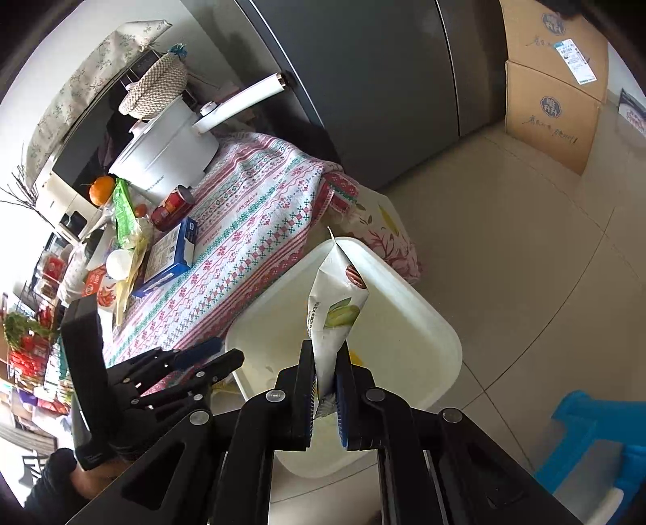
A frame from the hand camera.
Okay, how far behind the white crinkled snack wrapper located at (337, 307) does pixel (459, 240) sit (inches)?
approx. 15.2 inches
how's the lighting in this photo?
it's fairly bright, with the window area on the left washed out.
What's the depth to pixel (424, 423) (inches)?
approx. 2.7 inches
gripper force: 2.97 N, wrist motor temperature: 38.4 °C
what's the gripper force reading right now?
the gripper force is 2.97 N.
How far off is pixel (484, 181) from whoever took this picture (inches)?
approx. 21.2 inches
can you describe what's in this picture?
a black gripper holds a white packet with green and red markings over a pale plastic bin, next to a cluttered table with a red patterned cloth, with cardboard boxes on a tiled floor in the background.
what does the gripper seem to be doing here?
putting a wrapper in a bin
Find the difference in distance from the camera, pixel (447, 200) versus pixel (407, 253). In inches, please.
approx. 6.3 inches
